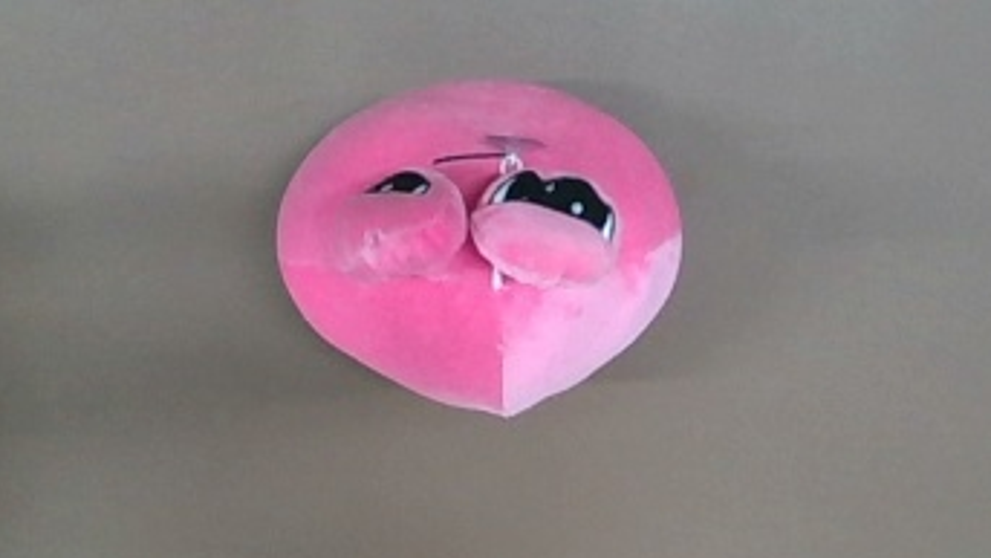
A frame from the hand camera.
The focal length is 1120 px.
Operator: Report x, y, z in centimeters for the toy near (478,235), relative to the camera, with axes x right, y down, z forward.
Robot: (-1.9, 0.1, 42.8)
